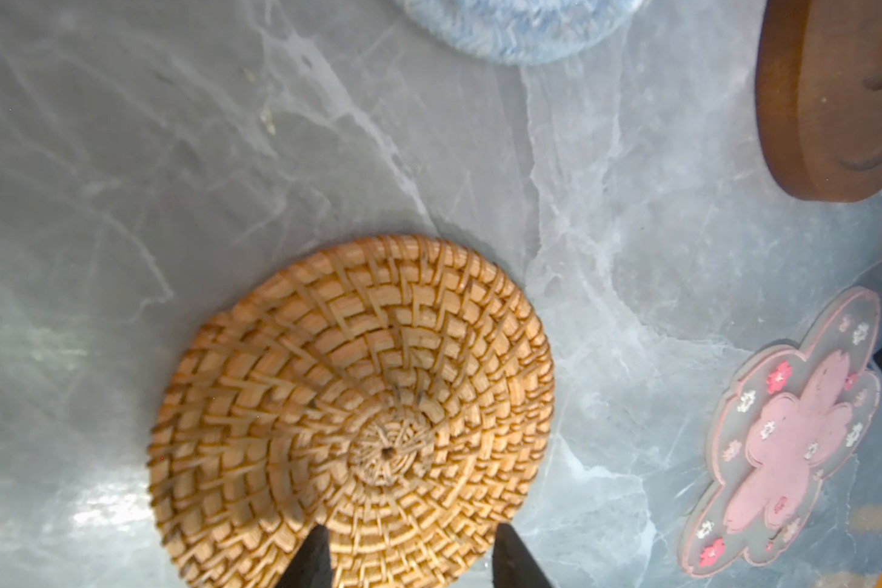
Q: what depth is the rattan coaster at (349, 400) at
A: 9.8 centimeters
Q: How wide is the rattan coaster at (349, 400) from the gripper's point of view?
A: 10.6 centimeters
